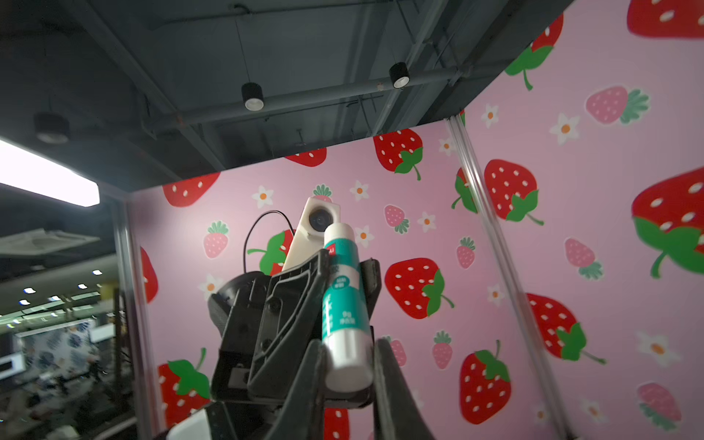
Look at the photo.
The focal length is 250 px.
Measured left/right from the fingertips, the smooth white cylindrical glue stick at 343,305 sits 0.002 m to the left.
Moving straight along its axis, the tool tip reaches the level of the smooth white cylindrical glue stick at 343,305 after 0.009 m.
